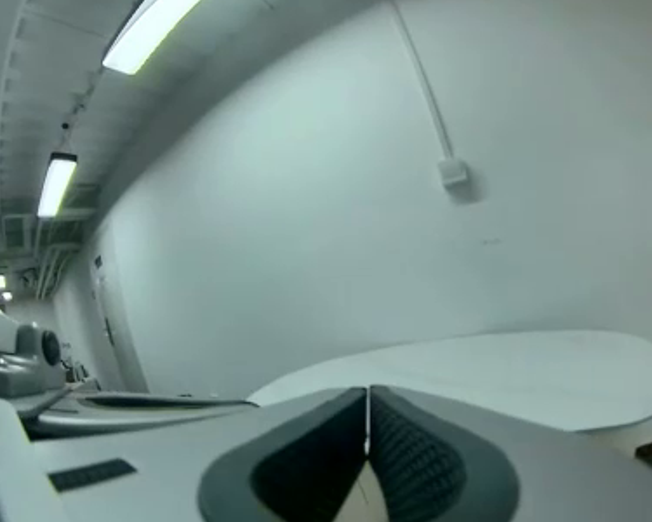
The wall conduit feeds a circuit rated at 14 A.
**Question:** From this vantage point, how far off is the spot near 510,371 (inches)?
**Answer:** 20.6 inches

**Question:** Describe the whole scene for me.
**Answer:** The wrist camera looks past a grey and white gripper with dark textured pads toward a plain pale wall and a rounded white surface. Lit ceiling lights run down the upper left, with a door further along the wall. Some white and grey equipment sits at the left edge.

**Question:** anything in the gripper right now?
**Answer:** No, it's empty

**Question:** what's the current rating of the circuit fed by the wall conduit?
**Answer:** The circuit is rated at 14 A.

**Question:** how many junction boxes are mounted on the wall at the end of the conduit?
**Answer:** Just one

